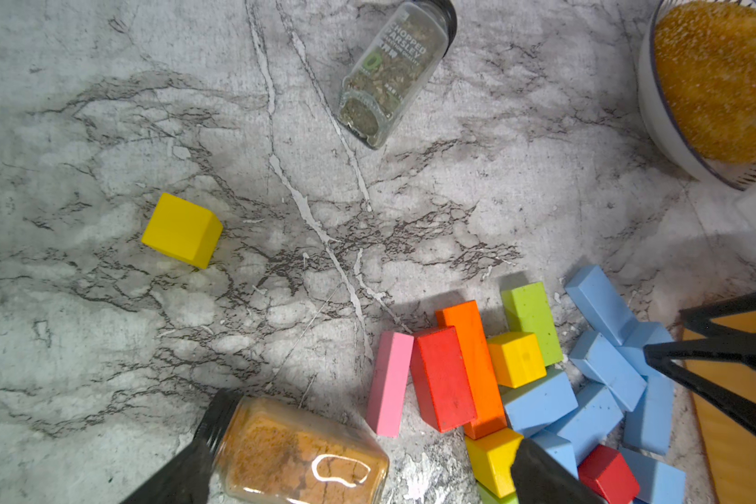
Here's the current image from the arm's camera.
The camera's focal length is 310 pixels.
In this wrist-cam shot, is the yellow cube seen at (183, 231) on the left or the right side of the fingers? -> Left.
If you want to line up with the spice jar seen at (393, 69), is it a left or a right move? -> Right.
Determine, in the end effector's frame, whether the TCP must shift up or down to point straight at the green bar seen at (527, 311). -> Down.
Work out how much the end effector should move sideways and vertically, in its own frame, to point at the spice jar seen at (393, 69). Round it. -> 3 cm right / 11 cm up.
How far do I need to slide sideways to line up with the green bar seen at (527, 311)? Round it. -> 13 cm right.
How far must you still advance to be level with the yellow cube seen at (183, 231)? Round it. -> ~10 cm.
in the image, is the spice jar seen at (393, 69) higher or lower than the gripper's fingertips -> Higher.
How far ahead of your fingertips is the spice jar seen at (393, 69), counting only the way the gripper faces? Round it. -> ~18 cm.
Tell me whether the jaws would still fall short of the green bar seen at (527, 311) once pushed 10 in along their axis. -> Nope.
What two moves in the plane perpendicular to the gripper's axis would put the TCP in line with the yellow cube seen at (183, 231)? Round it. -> 10 cm left / 3 cm up.
